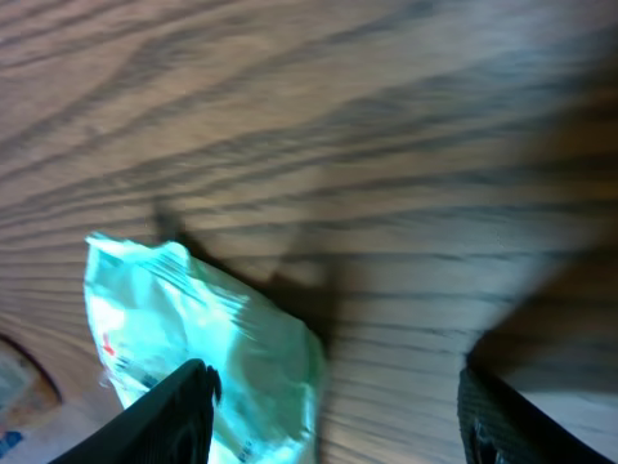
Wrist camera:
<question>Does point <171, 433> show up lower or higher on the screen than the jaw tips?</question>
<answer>lower</answer>
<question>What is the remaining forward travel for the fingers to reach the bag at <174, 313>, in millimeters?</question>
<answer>22 millimeters</answer>
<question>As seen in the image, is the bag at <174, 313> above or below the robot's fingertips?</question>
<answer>above</answer>
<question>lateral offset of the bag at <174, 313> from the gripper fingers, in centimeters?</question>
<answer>left: 4.7 centimeters</answer>
